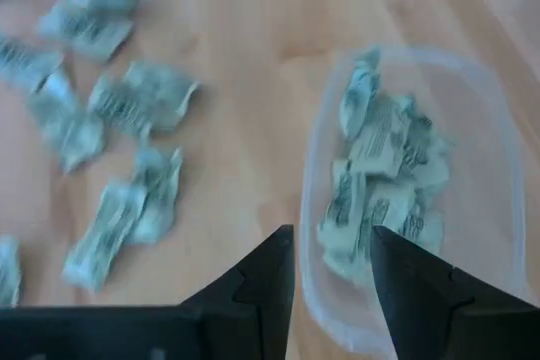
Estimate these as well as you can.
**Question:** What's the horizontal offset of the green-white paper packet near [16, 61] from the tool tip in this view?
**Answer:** Left 19.3 cm.

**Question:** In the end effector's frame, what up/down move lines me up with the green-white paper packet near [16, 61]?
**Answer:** Up 5.8 cm.

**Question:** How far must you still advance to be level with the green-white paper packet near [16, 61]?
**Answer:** About 12.0 cm.

